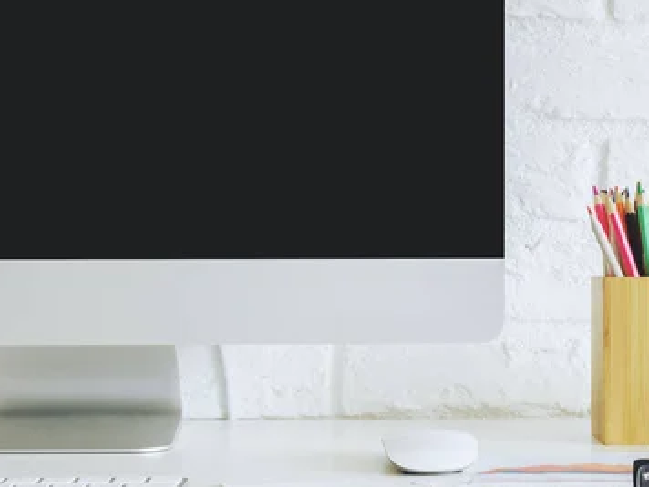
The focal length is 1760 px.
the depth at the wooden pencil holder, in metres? 1.118
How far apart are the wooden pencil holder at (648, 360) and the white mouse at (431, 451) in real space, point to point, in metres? 0.177
